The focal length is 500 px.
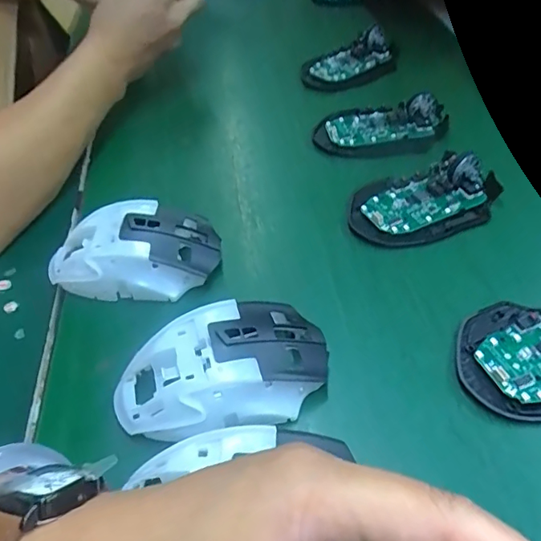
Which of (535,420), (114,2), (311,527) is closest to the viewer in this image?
(311,527)

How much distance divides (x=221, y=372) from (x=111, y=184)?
29.0cm

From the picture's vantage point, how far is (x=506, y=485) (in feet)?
0.812

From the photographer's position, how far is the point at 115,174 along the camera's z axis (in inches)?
18.92

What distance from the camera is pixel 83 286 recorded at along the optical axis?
0.330m

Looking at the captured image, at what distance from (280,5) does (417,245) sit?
2.067 feet

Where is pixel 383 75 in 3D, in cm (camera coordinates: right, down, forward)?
(11.7, -20.4, 52.5)

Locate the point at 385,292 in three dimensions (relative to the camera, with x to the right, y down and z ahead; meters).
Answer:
(0.074, 0.014, 0.325)

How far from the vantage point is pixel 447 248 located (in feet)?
1.141

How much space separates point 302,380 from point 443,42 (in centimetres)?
49.9

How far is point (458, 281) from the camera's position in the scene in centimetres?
32.6

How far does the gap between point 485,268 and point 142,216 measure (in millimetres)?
231

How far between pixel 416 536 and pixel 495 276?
0.243 metres

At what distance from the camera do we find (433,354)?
29.1 cm

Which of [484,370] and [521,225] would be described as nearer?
[484,370]

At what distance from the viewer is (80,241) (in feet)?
1.119

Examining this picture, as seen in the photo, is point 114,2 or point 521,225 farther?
point 114,2

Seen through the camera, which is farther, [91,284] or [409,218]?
[409,218]

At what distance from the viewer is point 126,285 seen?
324mm

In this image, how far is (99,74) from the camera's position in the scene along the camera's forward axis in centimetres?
42.3

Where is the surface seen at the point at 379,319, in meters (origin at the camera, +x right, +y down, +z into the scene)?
(0.067, 0.030, 0.311)

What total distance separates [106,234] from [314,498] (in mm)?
248

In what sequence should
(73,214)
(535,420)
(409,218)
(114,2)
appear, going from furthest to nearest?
(114,2), (73,214), (409,218), (535,420)
